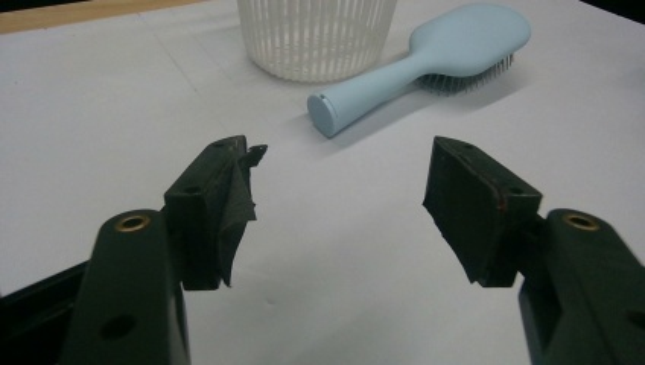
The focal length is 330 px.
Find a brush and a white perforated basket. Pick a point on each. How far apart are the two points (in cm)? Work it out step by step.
Brush: at (464, 43), depth: about 25.8 cm
White perforated basket: at (314, 40), depth: about 23.6 cm
Difference across the image: about 11.9 cm
Depth difference = 25.8 - 23.6 = 2.2 cm
Distance = sqrt(difference across the image^2 + depth difference^2) = sqrt(11.9^2 + 2.2^2) = 12.1 cm
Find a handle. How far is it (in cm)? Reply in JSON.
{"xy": [339, 104], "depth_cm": 21.3}
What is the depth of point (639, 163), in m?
0.243
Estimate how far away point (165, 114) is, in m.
0.233
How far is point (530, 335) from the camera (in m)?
0.071
